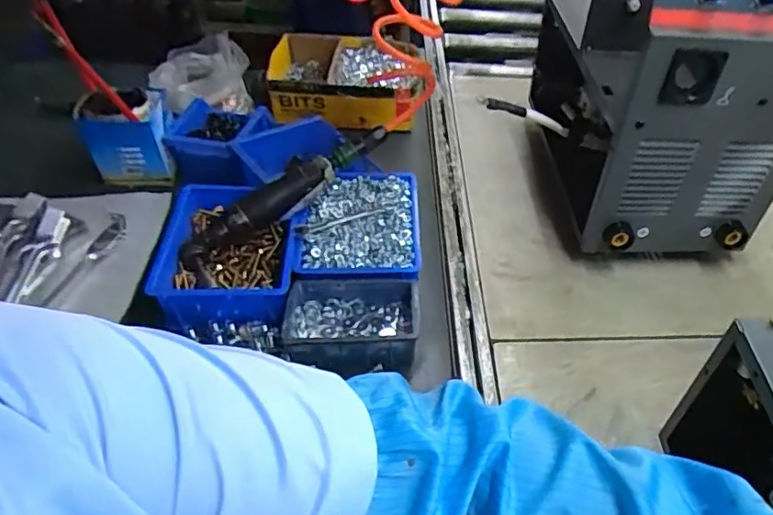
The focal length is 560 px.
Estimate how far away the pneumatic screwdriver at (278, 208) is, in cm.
69.3
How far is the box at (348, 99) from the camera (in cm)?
97.2
